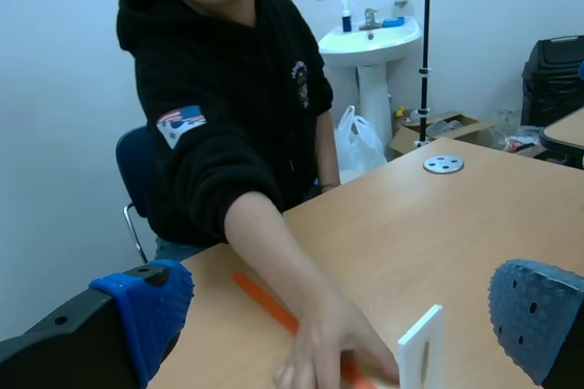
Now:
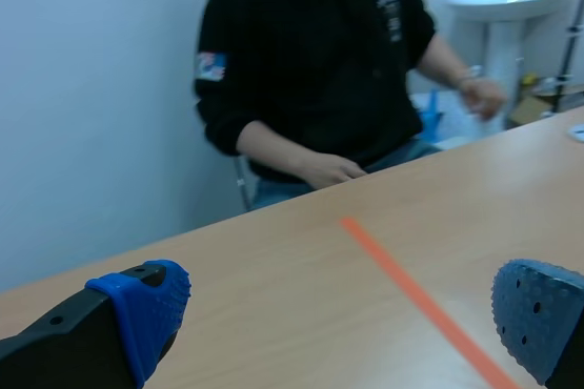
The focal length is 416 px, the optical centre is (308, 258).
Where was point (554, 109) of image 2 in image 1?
[422, 138]
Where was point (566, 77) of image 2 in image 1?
[425, 110]
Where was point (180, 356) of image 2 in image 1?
out of view
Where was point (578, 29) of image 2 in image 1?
[426, 71]
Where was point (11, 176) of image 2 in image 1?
out of view
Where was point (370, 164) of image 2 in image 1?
hidden
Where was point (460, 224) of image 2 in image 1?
[340, 263]
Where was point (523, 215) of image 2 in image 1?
[393, 246]
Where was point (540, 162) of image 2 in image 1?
[403, 196]
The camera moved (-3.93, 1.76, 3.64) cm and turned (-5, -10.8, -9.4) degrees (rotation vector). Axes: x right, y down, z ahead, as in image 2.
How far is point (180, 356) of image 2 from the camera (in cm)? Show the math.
In image 1: out of view, so can't triangulate
Depth by eye ≈ 42.7 cm
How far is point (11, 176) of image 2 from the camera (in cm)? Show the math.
In image 1: out of view, so can't triangulate
Depth by eye ≈ 73.7 cm
